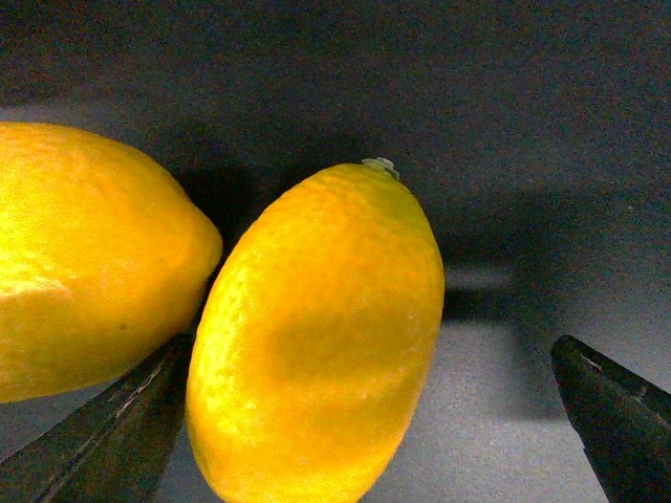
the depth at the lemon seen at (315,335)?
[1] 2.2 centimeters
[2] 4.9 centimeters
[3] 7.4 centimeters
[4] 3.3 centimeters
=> 3
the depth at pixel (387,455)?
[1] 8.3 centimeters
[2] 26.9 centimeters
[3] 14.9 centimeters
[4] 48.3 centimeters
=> 1
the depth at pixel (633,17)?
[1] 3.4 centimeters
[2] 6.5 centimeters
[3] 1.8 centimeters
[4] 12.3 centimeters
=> 4
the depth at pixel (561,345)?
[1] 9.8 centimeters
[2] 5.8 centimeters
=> 1
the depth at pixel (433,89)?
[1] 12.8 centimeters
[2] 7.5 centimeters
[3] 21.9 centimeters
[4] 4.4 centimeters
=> 1
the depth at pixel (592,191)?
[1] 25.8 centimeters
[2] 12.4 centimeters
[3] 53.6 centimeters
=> 2
